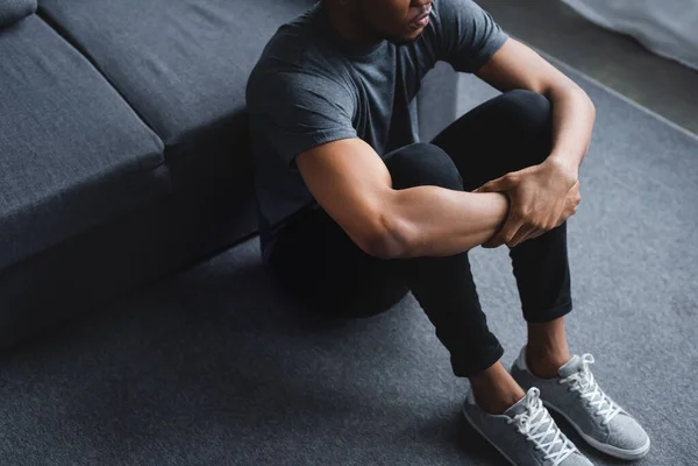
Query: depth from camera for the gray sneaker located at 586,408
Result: 202.2 centimeters
